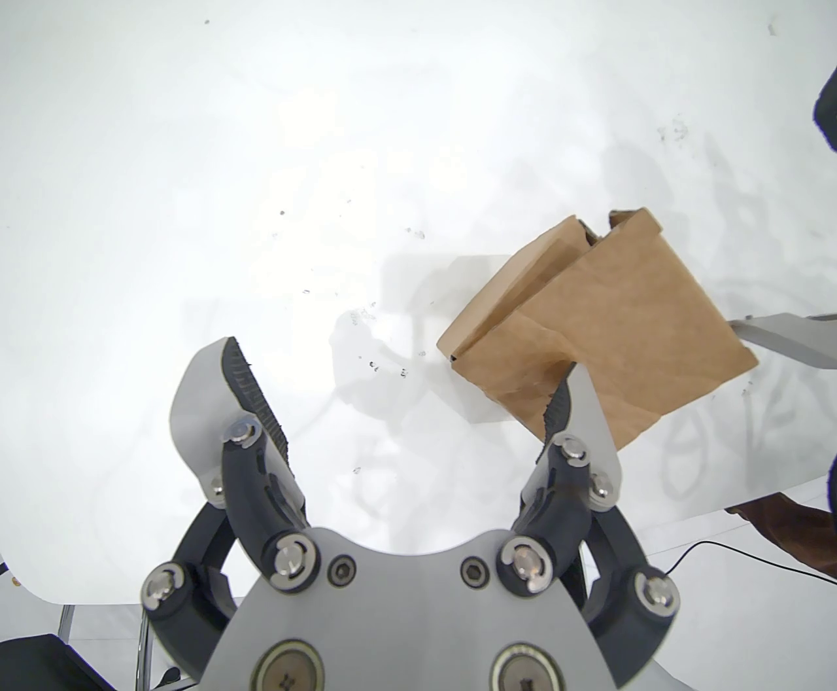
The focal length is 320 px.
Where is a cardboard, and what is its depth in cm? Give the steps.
Location: (617, 303)
Edge pixels: (503, 405), (688, 271)
Apparent size = sqrt((688 - 503)^2 + (405 - 271)^2) = 228 px
Physical size ≈ 8.1 cm
Distance from the camera = focal length * physical size / apparent size = 320 * 8.1 / 228 = 11.4 cm
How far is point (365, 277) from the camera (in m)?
0.21
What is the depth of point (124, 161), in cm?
19.5
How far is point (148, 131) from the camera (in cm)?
19.3
